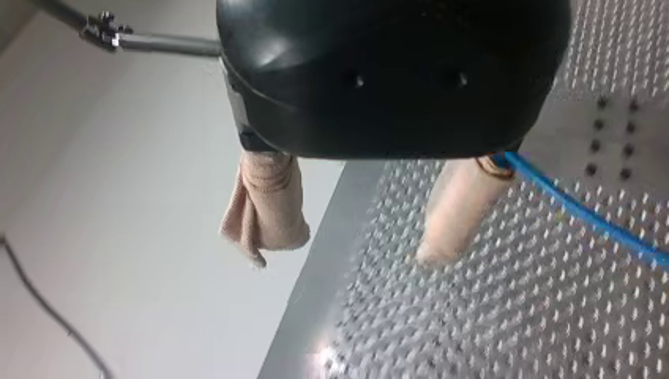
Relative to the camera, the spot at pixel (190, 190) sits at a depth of 0.61 meters.
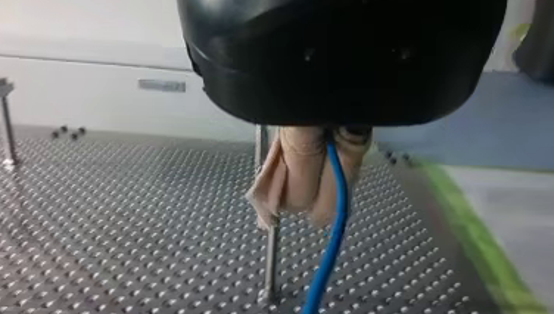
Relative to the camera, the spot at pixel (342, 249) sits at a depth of 0.45 meters.
